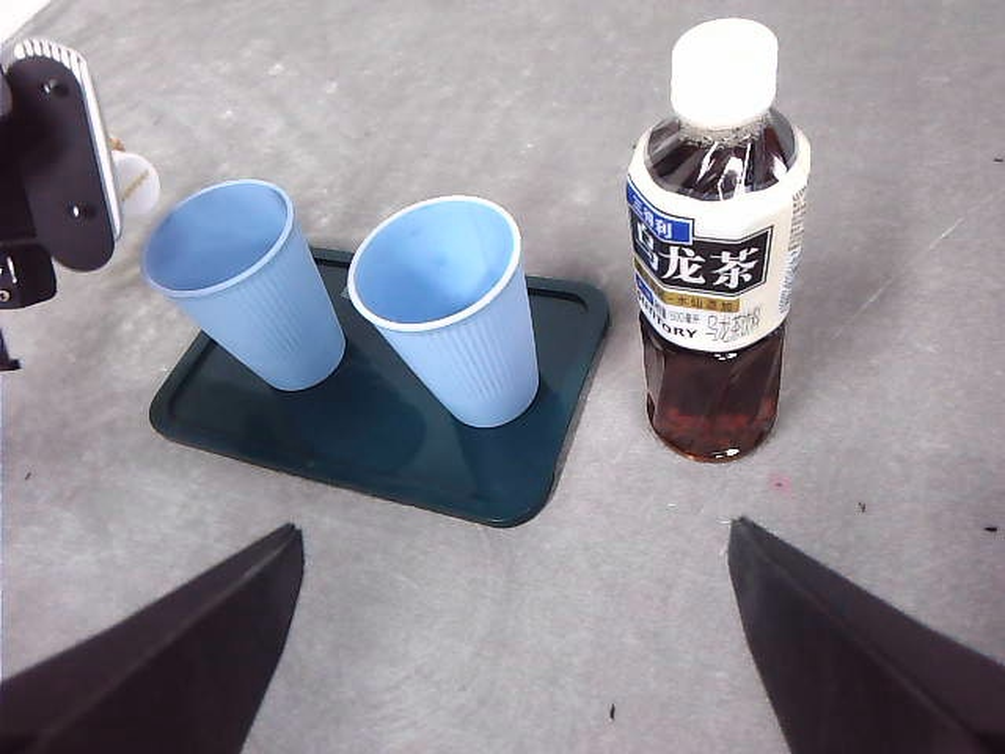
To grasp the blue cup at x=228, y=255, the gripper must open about 7.4 centimetres.
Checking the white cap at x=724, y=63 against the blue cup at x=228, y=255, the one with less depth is the white cap.
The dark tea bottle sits 22.2 centimetres from the camera.
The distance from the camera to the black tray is 41.1 centimetres.
